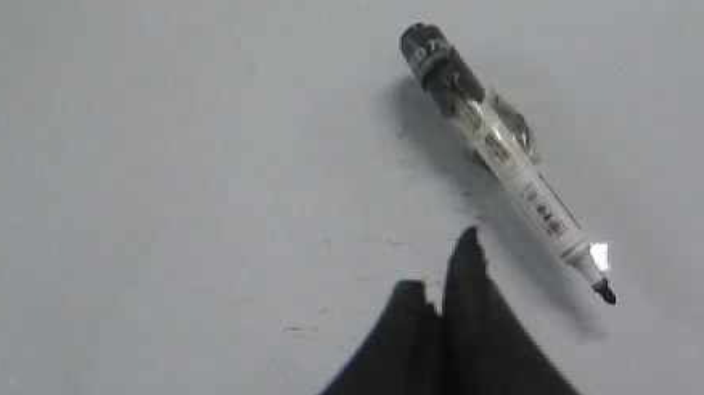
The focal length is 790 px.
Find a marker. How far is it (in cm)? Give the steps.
Position in the image: (508, 162)
Opposite edges: (407, 27), (606, 267)
Apparent span = √((606 - 407)² + (267 - 27)²) = 312 px
Real span ≈ 13.1 cm
Distance = focal length · real span / apparent span = 790 · 13.1 / 312 = 33.2 cm
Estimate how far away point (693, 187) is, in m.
0.333
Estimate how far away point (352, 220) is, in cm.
34.5
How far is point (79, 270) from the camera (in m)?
0.351
